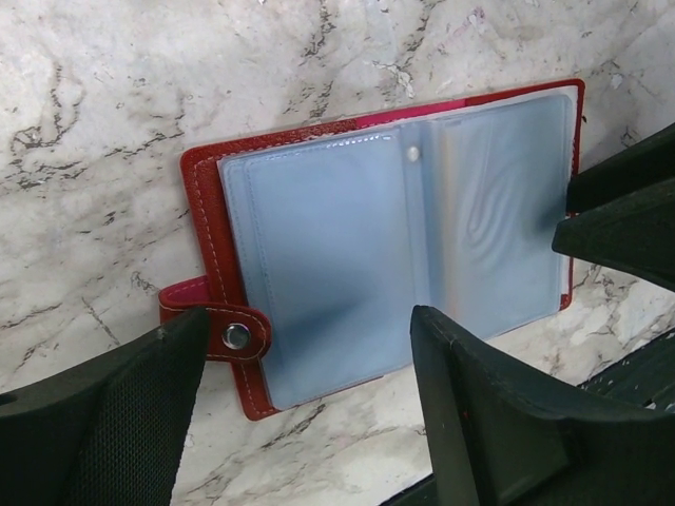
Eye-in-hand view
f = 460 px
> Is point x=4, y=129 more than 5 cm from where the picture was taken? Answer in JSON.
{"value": true}
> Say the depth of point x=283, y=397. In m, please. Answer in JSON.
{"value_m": 0.172}
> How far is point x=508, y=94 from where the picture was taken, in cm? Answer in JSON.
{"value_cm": 17.2}
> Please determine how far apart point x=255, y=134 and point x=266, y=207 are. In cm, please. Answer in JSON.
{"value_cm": 2.3}
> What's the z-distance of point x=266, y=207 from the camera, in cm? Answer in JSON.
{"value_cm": 15.0}
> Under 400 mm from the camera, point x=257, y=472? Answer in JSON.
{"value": true}
